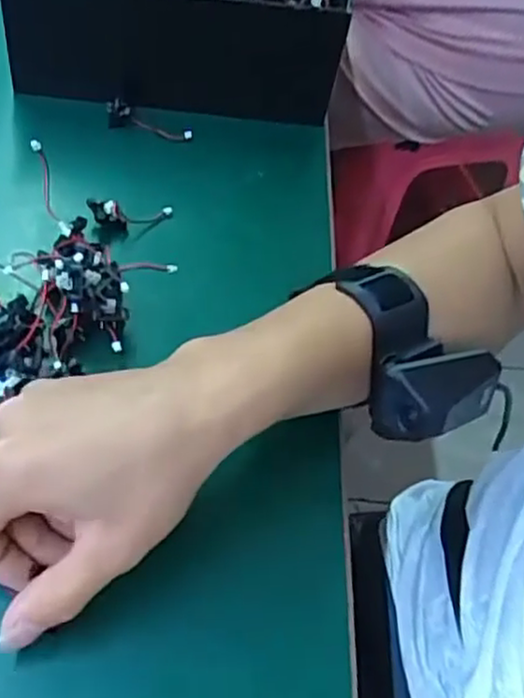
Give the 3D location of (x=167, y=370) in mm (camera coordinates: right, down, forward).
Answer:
(-40, 9, 282)

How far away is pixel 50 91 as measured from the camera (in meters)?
0.517

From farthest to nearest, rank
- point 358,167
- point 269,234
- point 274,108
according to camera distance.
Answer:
point 358,167 → point 274,108 → point 269,234

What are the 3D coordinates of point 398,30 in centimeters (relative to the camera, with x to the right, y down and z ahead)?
(16.1, -38.8, 89.2)

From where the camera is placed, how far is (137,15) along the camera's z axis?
0.461m

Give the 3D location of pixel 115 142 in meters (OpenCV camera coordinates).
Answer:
(-0.105, -0.145, 0.487)

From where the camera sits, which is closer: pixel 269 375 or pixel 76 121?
pixel 269 375

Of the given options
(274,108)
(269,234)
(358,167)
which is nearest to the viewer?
(269,234)

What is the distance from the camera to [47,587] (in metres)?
0.262

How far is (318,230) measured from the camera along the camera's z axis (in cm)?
47.6

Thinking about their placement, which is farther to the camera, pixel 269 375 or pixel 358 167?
pixel 358 167

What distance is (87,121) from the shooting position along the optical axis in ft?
1.640

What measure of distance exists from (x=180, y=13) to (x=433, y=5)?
51.3 centimetres

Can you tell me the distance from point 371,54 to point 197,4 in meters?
0.501

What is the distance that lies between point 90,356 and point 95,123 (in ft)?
0.702

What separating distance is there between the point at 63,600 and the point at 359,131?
847 millimetres

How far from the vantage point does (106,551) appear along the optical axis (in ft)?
0.861

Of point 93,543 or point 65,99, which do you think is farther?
point 65,99

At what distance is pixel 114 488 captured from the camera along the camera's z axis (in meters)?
0.255

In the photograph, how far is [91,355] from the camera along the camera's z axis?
369 mm

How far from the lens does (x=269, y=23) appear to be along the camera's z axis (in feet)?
1.543

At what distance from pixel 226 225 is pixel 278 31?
0.134 meters

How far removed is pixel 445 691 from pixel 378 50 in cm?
76.7
